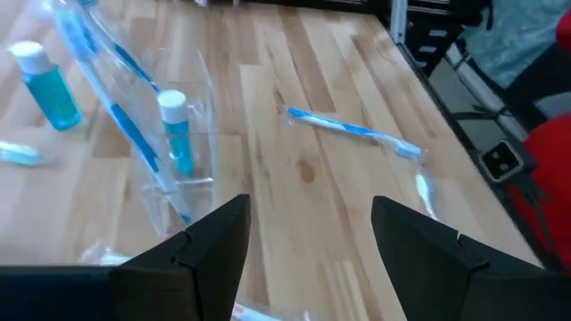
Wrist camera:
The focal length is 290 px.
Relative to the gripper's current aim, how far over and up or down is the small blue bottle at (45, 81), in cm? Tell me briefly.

Approximately 24.4 cm to the left and 3.5 cm up.

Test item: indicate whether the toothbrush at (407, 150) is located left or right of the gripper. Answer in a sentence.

That's right.

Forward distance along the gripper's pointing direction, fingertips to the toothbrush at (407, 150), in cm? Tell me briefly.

Roughly 26.9 cm.

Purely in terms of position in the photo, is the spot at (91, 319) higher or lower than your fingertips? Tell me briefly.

In the photo, the spot at (91, 319) appears lower than the fingertips.

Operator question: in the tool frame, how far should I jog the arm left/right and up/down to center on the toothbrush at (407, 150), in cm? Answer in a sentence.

Aligning the claw with the toothbrush at (407, 150) in the gripper's own frame takes 14.8 cm to the right and 5.9 cm down.

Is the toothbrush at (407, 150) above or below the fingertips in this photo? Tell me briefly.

In the photo, the toothbrush at (407, 150) is above the fingertips.

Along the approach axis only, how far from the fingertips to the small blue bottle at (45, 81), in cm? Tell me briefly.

18.7 cm.

